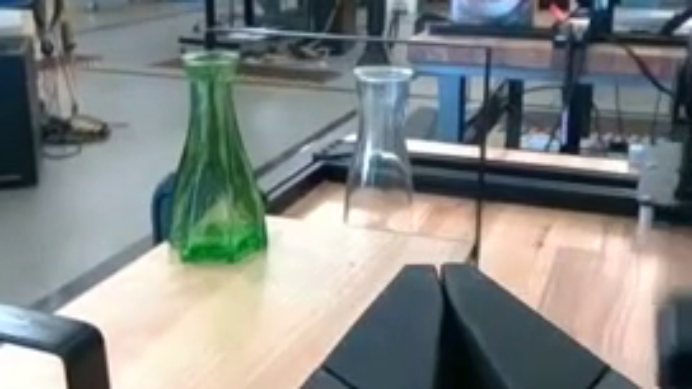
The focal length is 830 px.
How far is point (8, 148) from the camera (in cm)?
353.9
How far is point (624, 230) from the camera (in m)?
0.718
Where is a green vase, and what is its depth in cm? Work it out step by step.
Pixel: (217, 227)
Edge pixels: (218, 52), (218, 263)
Apparent size = 263 − 52 = 211 px
Physical size ≈ 13.4 cm
Distance = focal length × physical size ÷ apparent size = 830 × 13.4 ÷ 211 = 52.7 cm
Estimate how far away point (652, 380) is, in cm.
48.2
